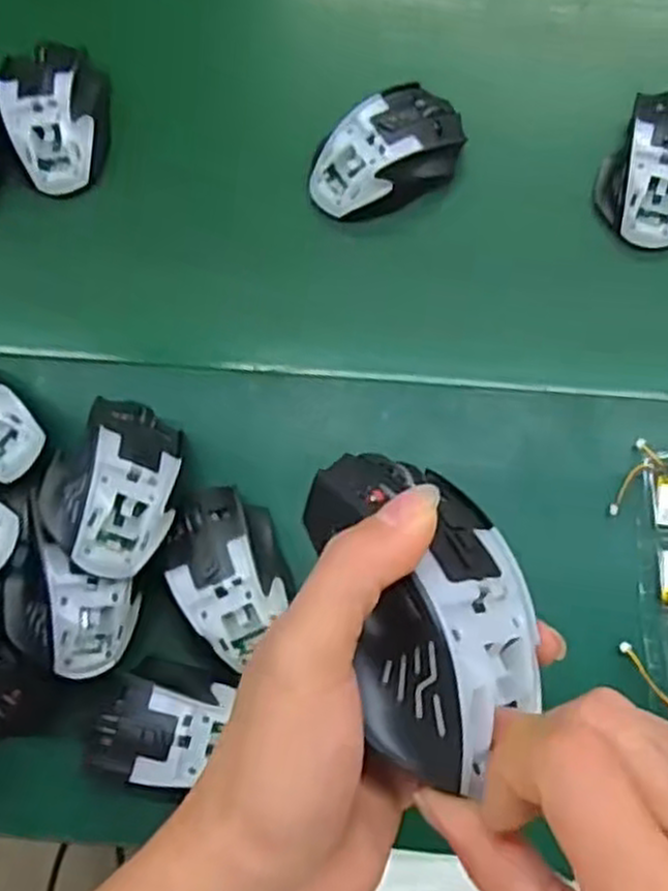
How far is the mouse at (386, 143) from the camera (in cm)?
55.7
